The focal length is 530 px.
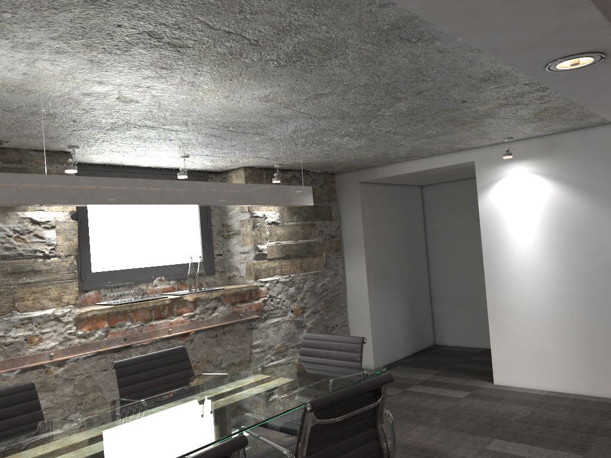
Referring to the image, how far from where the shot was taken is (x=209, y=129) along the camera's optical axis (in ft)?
10.6

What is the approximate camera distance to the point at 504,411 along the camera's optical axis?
13.3 ft

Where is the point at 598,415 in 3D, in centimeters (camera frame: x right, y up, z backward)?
(211, -135, -381)

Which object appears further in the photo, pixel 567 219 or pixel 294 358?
pixel 567 219

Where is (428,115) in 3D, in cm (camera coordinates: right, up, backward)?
(77, 72, -333)

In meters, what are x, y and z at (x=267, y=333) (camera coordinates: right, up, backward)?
(-0.35, -0.96, -4.87)

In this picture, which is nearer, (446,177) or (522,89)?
(522,89)

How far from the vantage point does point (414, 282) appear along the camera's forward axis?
6402mm

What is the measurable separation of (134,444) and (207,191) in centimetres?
115

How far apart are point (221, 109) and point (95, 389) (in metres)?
2.15

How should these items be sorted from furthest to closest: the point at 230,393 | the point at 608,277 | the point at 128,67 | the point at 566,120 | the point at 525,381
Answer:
the point at 525,381 > the point at 608,277 > the point at 566,120 > the point at 230,393 > the point at 128,67

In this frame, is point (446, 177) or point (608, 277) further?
point (446, 177)

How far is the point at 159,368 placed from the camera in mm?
3079

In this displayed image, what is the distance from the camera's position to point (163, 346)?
13.2 ft

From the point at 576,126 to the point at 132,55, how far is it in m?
3.52

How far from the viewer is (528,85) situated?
2817 millimetres

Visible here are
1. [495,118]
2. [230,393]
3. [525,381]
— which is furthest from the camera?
[525,381]

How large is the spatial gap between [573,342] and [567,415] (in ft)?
2.26

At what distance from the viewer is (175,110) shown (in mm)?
2756

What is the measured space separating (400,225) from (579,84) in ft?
13.0

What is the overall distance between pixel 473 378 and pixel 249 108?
3552 mm

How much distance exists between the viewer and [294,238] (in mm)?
5256

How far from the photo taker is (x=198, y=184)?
251 centimetres
